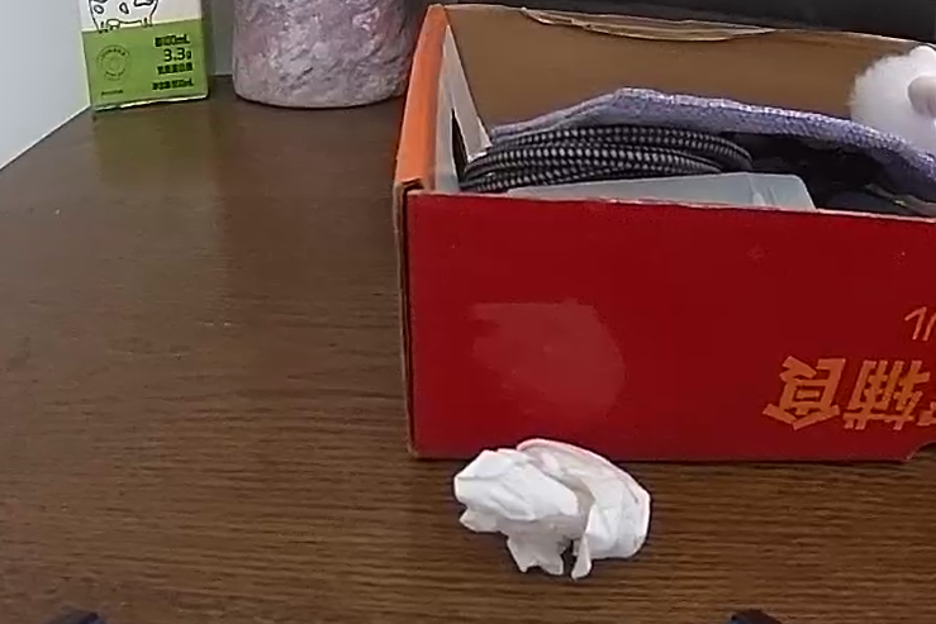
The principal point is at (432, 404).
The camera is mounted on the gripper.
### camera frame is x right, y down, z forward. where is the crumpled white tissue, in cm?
(2.7, 2.4, 18.7)

